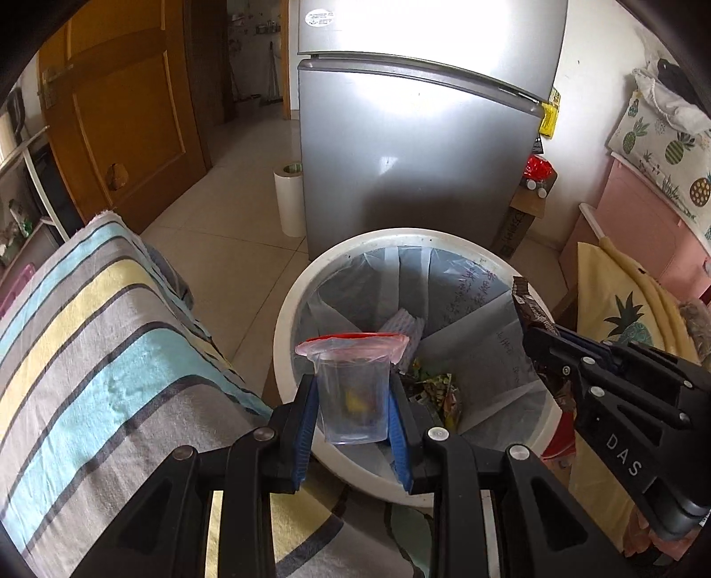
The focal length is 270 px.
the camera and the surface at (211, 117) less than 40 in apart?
no
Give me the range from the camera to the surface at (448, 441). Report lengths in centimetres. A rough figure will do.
7
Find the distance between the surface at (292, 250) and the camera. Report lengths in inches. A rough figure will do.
36
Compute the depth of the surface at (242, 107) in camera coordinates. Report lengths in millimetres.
2114
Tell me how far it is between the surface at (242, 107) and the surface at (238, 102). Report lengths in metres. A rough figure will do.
0.09
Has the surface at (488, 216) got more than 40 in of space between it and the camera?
no
